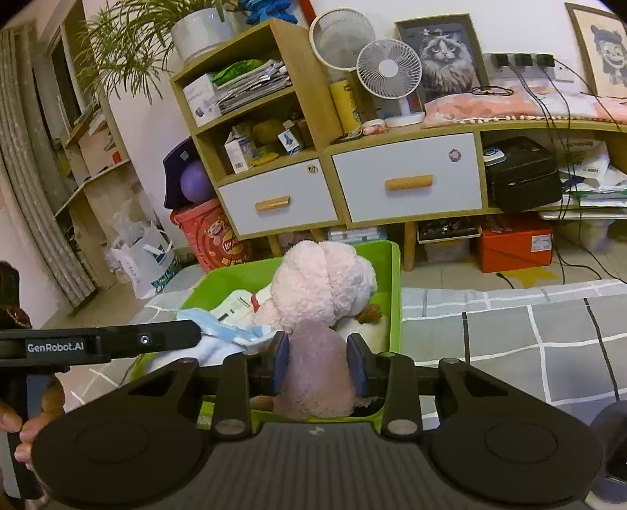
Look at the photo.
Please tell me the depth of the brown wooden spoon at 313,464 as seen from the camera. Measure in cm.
I can't see the brown wooden spoon here.

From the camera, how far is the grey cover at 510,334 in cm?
22.2 centimetres

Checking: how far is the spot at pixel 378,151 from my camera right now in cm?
66.8 centimetres

